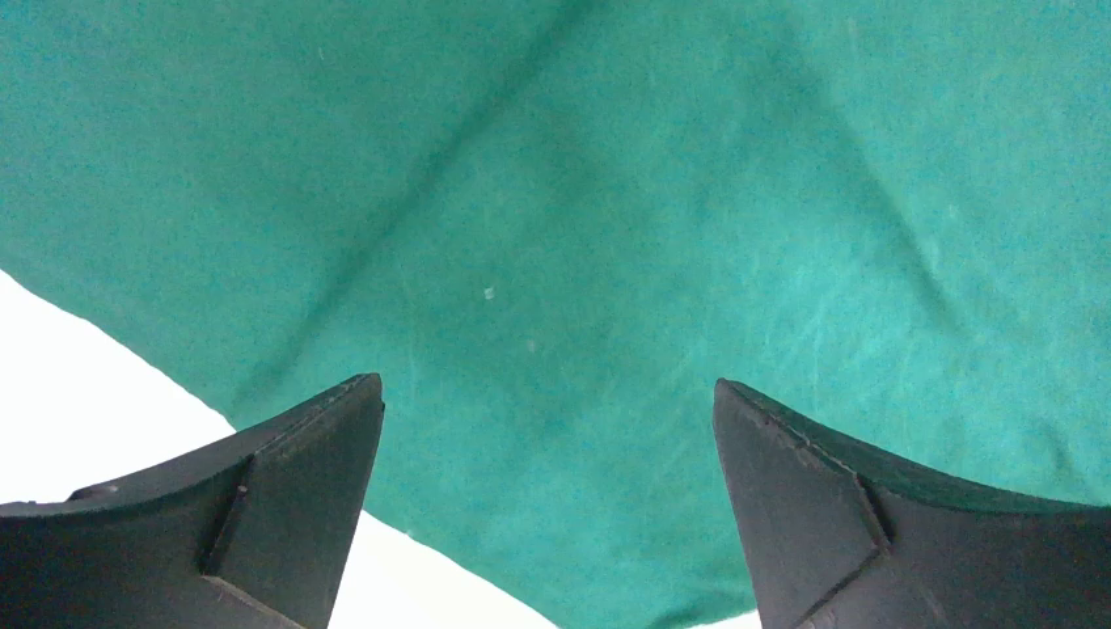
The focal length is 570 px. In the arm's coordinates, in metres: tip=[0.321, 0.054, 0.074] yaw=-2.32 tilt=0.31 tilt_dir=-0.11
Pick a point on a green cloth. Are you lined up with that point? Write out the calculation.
Green cloth: pixel (553, 209)
Going straight down, the gripper lands at: (578, 274)
Error right in the image ≈ -0.008 m
Error up in the image ≈ 0.024 m
Image right, in the arm's axes = (cos(yaw), sin(yaw)) = (cos(-2.32), sin(-2.32)) = (-0.681, -0.732)
Image up, in the arm's axes = (-sin(yaw), cos(yaw)) = (0.732, -0.681)
Move = error right * image right + error up * image up = -0.008 * (-0.681, -0.732) + 0.024 * (0.732, -0.681) = (0.023, -0.010) m
Goal = tip + move = (0.321, 0.054) + (0.023, -0.010) = (0.344, 0.044) m
Distance to move = sqrt(0.023^2 + (-0.010)^2) = 0.025 m
Lined up (within 0.02 m)? 0.025 >= 0.02, so no
